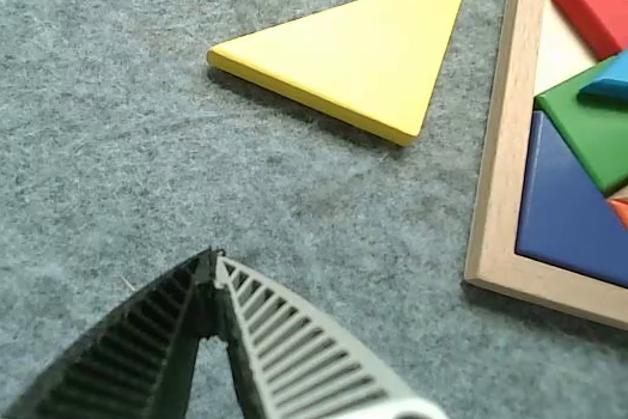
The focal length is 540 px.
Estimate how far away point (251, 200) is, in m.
0.159
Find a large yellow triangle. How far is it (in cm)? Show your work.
Location: (365, 49)
Opposite edges: (336, 7), (376, 134)
Apparent size = √((376 − 336)² + (134 − 7)²) = 133 px
True size ≈ 4.2 cm
Depth = focal length × true size ÷ apparent size = 540 × 4.2 ÷ 133 = 17.1 cm
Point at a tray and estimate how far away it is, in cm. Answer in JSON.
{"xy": [497, 139], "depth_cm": 16.5}
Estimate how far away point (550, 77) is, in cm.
18.0
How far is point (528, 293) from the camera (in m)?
0.152
